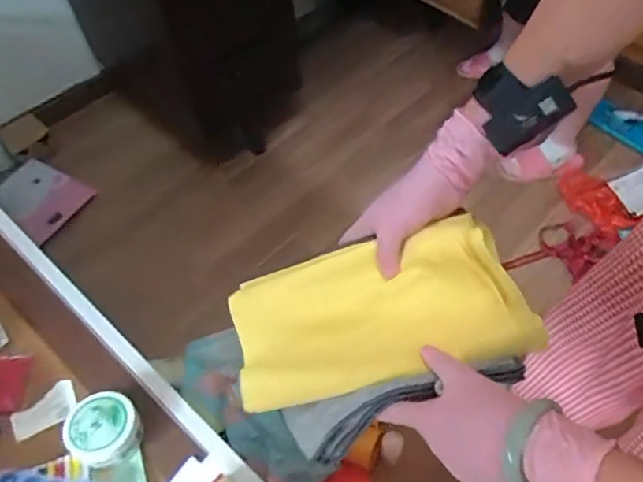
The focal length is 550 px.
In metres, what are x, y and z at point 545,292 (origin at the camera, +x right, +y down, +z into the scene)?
(0.583, 0.134, 1.375)

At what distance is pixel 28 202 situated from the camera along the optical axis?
1683mm

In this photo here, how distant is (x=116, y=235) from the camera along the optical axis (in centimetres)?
163.2

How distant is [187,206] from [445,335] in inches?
50.48

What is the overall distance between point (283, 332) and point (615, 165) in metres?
1.42

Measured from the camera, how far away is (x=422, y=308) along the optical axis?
51.1cm

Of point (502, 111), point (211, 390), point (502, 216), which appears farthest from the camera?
point (502, 216)

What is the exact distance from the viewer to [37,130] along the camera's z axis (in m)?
1.70

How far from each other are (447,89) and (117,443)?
1.48 metres

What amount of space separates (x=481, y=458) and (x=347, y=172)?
141.6 centimetres

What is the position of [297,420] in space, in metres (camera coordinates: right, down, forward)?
(-0.021, 0.164, 0.498)

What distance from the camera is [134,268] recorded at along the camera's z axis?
1618 millimetres

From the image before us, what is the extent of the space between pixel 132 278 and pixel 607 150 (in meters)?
1.44

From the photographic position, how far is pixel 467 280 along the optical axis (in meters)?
0.51

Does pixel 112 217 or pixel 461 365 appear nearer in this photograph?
pixel 461 365

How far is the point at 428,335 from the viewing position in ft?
1.63

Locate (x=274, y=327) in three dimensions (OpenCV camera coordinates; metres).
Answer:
(-0.045, 0.084, 0.534)

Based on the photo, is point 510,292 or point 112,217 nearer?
point 510,292

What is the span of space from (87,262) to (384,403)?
132.1 cm

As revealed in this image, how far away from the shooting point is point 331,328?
20.68 inches

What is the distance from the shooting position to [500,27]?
175.9cm

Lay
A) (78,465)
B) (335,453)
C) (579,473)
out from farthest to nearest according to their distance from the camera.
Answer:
(78,465)
(335,453)
(579,473)

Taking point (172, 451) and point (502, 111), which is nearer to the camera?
point (502, 111)
